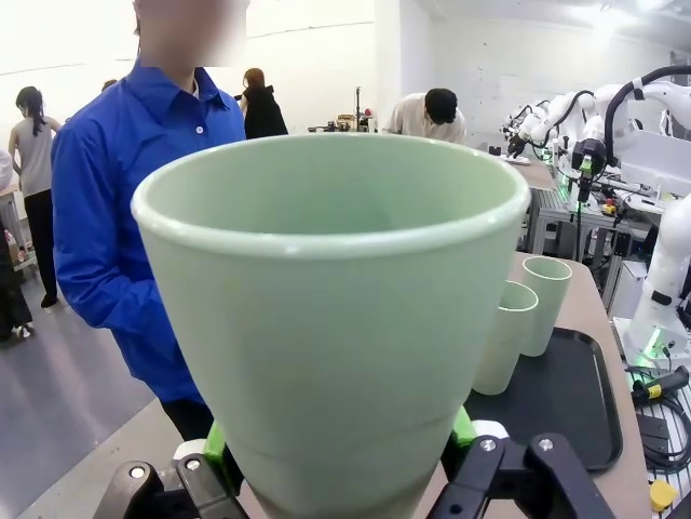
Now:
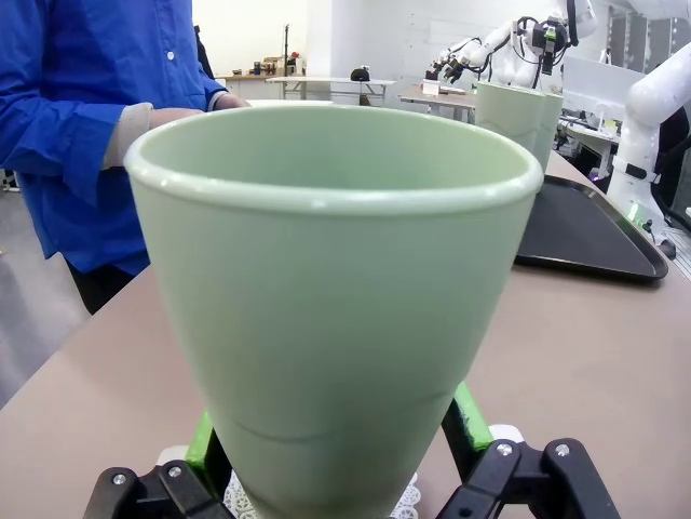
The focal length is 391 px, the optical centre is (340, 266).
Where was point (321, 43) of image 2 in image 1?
[391, 104]
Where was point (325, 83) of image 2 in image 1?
hidden
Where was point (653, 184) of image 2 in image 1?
[679, 307]
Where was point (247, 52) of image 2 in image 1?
[321, 109]
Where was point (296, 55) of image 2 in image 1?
[368, 114]
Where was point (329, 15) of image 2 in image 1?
[399, 76]
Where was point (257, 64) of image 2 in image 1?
[331, 123]
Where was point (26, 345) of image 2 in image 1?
[101, 392]
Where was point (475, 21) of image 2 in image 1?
[542, 76]
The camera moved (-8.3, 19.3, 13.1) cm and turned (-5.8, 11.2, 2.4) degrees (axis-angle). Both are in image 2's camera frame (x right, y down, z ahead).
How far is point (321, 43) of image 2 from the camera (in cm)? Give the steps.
In image 1: (391, 104)
Lens distortion: too large to triangulate
Estimated depth ~ 365.3 cm
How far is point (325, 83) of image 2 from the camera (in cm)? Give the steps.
In image 1: hidden, so can't triangulate
Estimated depth ~ 377.4 cm
